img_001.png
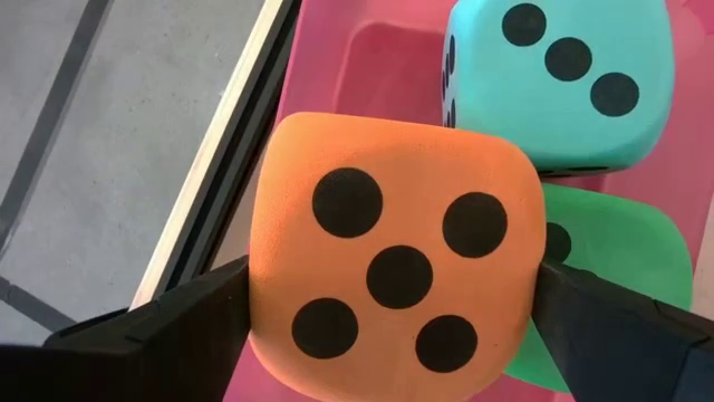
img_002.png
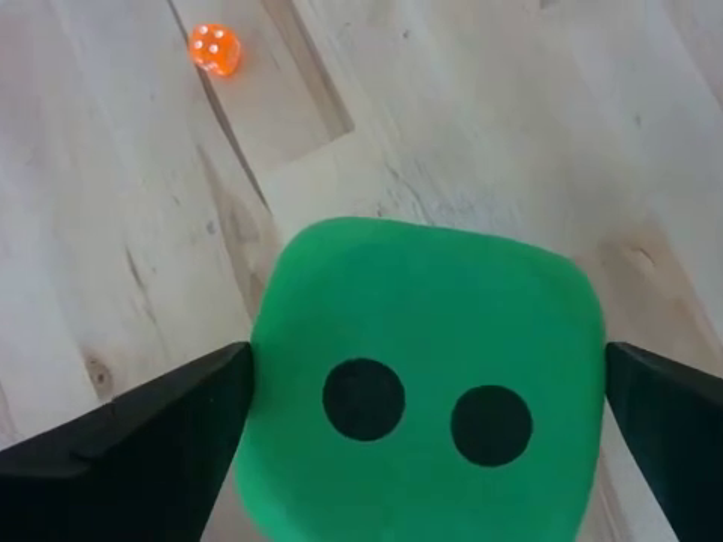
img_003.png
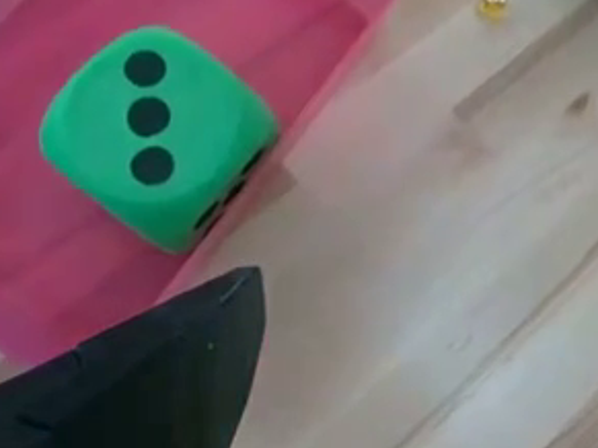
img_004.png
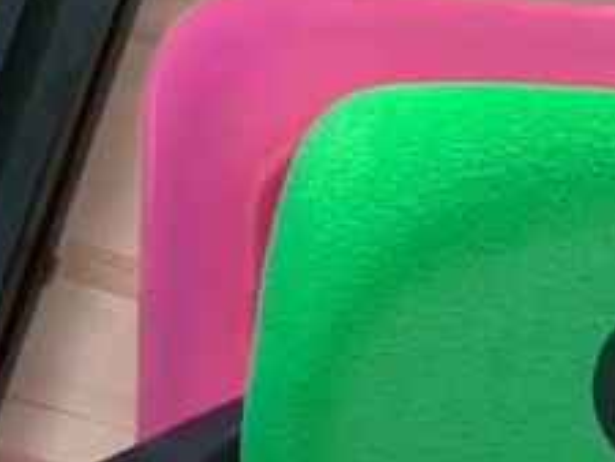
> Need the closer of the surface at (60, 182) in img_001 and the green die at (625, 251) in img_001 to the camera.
green die at (625, 251) in img_001
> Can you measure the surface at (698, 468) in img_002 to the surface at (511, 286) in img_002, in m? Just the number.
0.046
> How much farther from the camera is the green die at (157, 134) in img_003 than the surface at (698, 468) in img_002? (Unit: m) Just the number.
0.222
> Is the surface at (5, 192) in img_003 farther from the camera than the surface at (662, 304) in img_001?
Yes
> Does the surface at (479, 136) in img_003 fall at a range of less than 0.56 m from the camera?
Yes
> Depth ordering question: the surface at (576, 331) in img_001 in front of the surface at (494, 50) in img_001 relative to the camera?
Yes
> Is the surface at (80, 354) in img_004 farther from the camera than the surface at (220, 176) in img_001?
No
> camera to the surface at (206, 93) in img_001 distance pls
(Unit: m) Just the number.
1.127
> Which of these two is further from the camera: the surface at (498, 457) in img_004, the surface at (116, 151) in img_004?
surface at (116, 151) in img_004
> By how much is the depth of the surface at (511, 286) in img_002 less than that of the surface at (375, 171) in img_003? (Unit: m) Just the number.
0.274
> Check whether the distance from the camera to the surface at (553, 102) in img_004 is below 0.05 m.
No
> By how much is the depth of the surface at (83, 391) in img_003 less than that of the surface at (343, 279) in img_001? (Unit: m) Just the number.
0.020
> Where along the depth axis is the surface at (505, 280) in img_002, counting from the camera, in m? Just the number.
0.104
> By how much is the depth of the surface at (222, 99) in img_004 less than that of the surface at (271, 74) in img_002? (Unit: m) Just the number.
0.052
